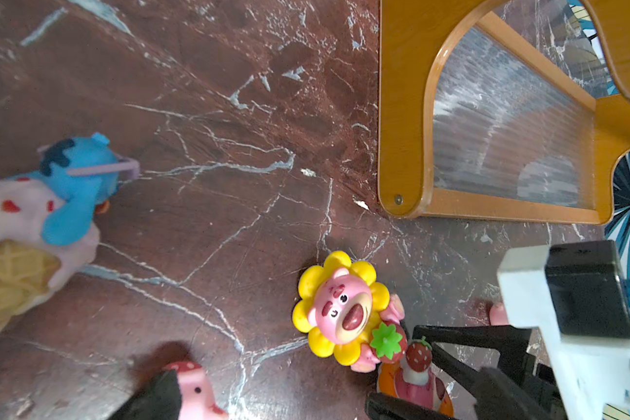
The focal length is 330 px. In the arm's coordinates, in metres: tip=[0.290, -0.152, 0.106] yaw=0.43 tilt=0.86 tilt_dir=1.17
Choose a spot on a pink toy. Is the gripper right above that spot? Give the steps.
Pink toy: at (202, 414)
Spot straight below the gripper: (207, 314)
Error right in the image ≈ -0.011 m
Error up in the image ≈ -0.031 m
Image right, in the arm's axes = (cos(yaw), sin(yaw)) = (cos(0.43), sin(0.43)) = (0.909, 0.417)
Image up, in the arm's axes = (-sin(yaw), cos(yaw)) = (-0.417, 0.909)
Move = error right × image right + error up × image up = -0.011 × (0.909, 0.417) + (-0.031) × (-0.417, 0.909) = (0.003, -0.033) m
Goal = tip + move = (0.290, -0.152) + (0.003, -0.033) = (0.293, -0.185) m
Distance to move = √(0.003² + (-0.033)²) = 0.033 m
Lined up (within 0.02 m)? 0.033 ≥ 0.02, so no
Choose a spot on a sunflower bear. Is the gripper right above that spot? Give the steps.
Sunflower bear: at (348, 313)
Spot straight below the gripper: (207, 314)
Error right in the image ≈ 0.067 m
Error up in the image ≈ -0.004 m
Image right, in the arm's axes = (cos(yaw), sin(yaw)) = (cos(0.43), sin(0.43)) = (0.909, 0.417)
Image up, in the arm's axes = (-sin(yaw), cos(yaw)) = (-0.417, 0.909)
Move = error right × image right + error up × image up = 0.067 × (0.909, 0.417) + (-0.004) × (-0.417, 0.909) = (0.063, 0.024) m
Goal = tip + move = (0.290, -0.152) + (0.063, 0.024) = (0.353, -0.128) m
Distance to move = √(0.063² + 0.024²) = 0.067 m
Lined up (within 0.02 m)? 0.067 ≥ 0.02, so no
